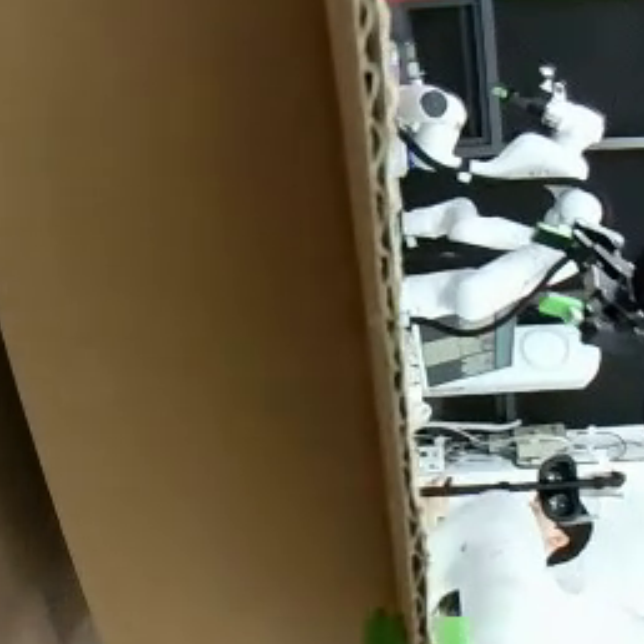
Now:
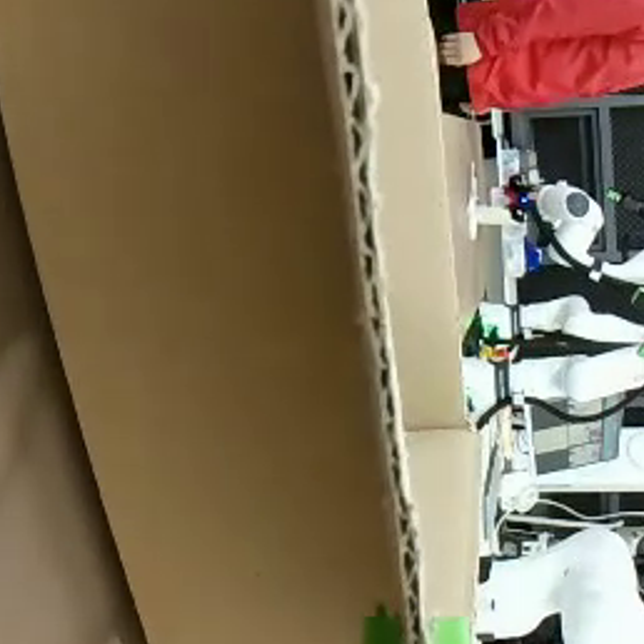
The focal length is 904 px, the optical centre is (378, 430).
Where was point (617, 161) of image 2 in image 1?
[502, 52]
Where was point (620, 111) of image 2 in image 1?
out of view
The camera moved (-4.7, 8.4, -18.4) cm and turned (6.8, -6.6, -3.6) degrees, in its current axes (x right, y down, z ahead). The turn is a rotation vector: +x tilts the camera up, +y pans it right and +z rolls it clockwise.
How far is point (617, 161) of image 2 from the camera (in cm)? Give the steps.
In image 1: (502, 52)
Lens distortion: too large to triangulate
Estimated depth ≈ 444.2 cm
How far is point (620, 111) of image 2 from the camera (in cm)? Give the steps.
In image 1: out of view, so can't triangulate
Estimated depth ≈ 434.1 cm
